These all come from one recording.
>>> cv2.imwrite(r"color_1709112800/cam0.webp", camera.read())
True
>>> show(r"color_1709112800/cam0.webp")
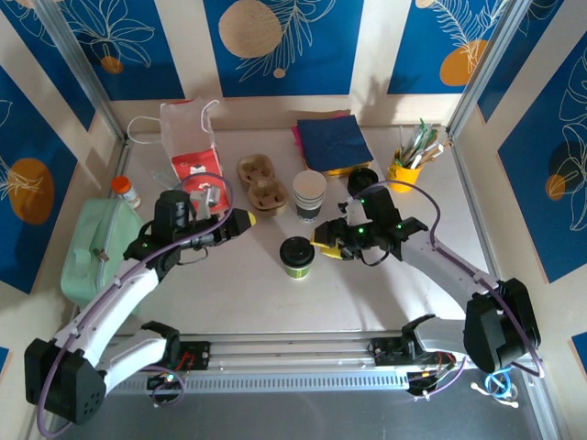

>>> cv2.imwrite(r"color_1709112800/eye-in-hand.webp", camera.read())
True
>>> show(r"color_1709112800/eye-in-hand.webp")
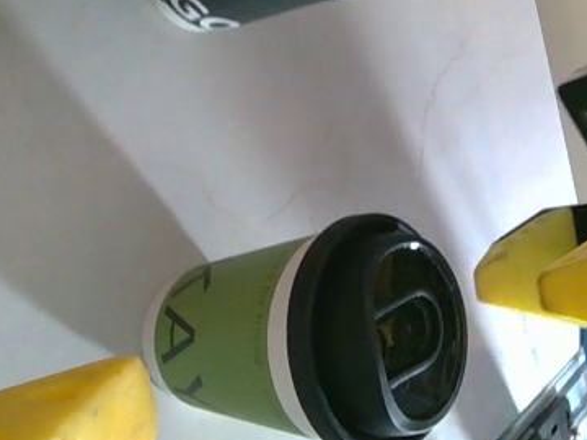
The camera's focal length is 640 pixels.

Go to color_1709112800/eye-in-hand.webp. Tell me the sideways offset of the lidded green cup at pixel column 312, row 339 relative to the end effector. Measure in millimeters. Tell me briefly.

I'd say 27 mm to the left.

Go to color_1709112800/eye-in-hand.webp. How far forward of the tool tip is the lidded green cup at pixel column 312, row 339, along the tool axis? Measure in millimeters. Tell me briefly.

94 mm.

